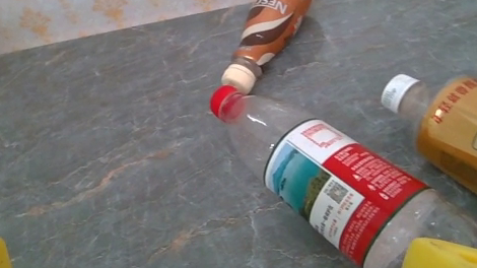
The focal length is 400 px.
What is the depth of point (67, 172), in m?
0.420
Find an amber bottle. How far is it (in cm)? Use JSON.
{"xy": [475, 142], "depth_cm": 24.0}
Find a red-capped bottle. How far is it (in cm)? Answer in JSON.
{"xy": [333, 183], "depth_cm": 24.8}
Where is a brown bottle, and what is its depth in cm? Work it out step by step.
Position in the image: (272, 19)
Edge pixels: (248, 15), (289, 40)
Size in pixels = sqrt((289 - 248)**2 + (40 - 15)**2) = 48 px
Real size ~ 5.1 cm
Depth = focal length * real size / size in pixels = 400 * 5.1 / 48 = 42.5 cm
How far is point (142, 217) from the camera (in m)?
0.348
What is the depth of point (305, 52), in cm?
43.3
